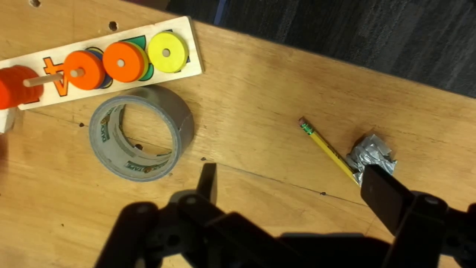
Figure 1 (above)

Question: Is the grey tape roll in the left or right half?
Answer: Left.

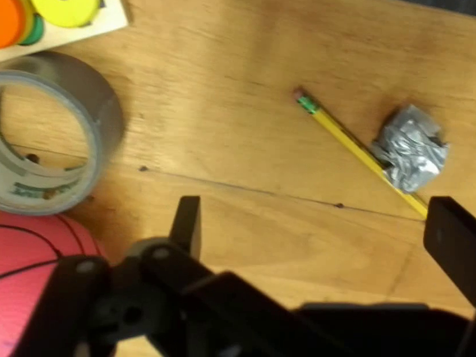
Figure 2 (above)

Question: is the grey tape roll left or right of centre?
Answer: Left.

